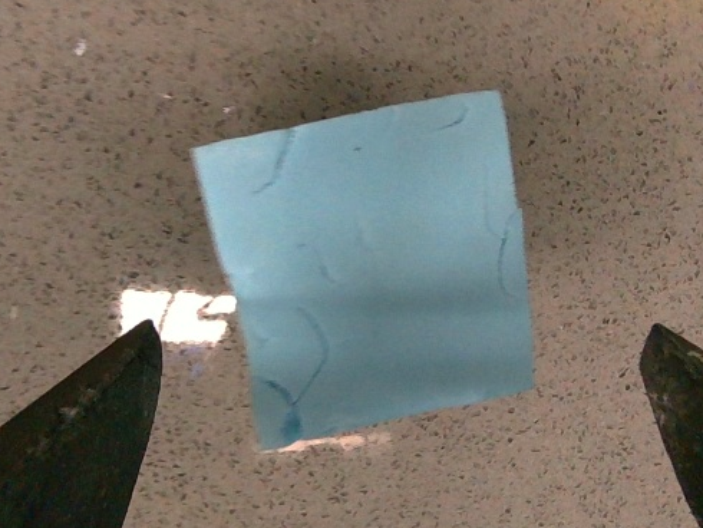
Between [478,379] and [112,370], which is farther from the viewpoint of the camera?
[478,379]

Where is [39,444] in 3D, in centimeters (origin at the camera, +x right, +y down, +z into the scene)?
(-3.7, 2.2, 6.9)

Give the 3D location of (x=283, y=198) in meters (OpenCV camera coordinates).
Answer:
(-0.013, -0.012, 0.107)

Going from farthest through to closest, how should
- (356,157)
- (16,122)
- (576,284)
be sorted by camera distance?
(576,284), (16,122), (356,157)

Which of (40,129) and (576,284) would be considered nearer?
(40,129)

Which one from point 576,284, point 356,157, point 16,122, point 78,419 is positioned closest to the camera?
point 78,419

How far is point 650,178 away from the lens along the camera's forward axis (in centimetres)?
23.9

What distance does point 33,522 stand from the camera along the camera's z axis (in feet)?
0.22

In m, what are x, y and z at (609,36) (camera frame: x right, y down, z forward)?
(0.104, -0.092, 0.228)

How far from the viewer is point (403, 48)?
0.22 meters

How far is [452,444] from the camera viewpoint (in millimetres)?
244

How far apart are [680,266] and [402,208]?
189 mm

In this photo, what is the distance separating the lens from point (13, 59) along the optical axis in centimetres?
20.2

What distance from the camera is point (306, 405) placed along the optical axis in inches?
4.45

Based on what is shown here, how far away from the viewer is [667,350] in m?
0.09

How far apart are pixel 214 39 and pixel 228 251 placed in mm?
134

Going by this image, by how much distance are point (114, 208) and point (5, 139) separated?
0.150 feet

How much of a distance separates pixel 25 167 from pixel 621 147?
0.770 feet

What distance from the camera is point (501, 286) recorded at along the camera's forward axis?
0.381 ft

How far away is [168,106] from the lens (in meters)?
0.21

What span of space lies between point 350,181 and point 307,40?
12.7cm

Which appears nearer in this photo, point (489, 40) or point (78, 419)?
point (78, 419)

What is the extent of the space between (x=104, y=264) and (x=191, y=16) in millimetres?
99
